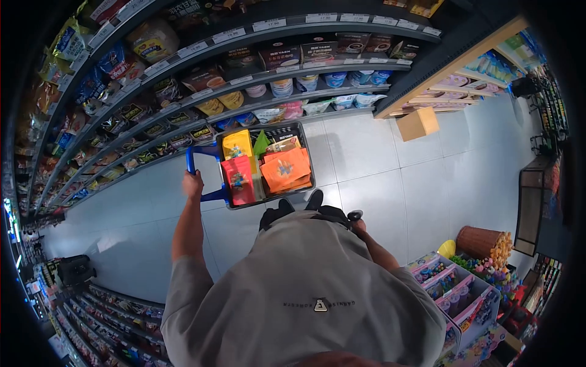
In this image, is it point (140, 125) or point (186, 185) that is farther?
point (140, 125)

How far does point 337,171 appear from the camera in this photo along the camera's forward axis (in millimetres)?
1419

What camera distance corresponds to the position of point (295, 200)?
143.8 centimetres

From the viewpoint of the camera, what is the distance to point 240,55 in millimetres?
604

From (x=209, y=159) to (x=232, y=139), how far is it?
0.151 metres

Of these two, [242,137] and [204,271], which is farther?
[242,137]

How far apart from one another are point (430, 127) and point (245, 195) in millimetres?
1344

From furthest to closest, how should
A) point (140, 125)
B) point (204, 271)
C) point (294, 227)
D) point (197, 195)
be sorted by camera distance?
point (140, 125) → point (197, 195) → point (294, 227) → point (204, 271)

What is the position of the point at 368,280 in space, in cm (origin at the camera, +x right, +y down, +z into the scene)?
(13.5, 16.2, 26.4)

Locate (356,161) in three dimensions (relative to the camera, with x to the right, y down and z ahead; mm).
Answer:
(534, -175, 1401)

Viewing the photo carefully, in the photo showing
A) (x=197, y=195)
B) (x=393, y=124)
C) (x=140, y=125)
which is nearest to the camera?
(x=197, y=195)

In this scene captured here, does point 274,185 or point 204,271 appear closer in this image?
point 204,271

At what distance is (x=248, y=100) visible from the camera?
1075 mm

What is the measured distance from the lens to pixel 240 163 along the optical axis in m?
0.841

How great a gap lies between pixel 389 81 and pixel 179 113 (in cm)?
125.2

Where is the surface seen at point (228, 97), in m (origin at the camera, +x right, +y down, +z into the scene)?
(-0.310, -0.447, 0.868)

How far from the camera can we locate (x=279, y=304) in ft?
0.748

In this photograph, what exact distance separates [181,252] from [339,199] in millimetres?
1260

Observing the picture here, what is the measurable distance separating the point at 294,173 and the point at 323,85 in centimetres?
55.8

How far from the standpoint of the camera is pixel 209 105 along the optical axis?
86.7 cm

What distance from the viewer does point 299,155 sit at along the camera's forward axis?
0.931 metres

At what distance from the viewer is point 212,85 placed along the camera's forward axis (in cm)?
68.0

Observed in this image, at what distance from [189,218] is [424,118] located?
4.841ft
